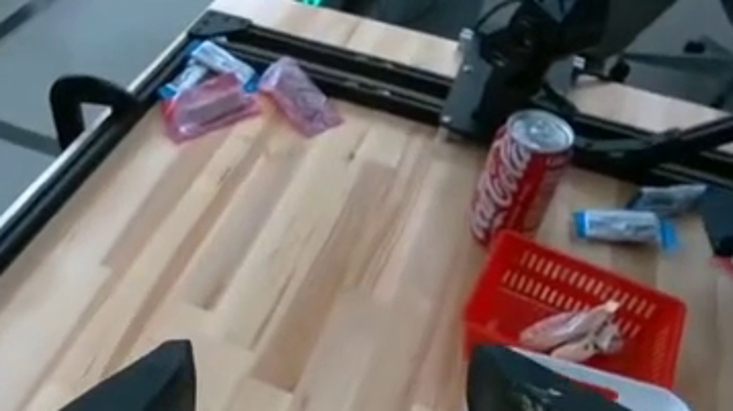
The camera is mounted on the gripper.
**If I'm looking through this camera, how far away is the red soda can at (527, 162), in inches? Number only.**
21.2

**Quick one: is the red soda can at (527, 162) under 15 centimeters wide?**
Yes

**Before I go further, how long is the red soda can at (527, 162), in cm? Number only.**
11.6

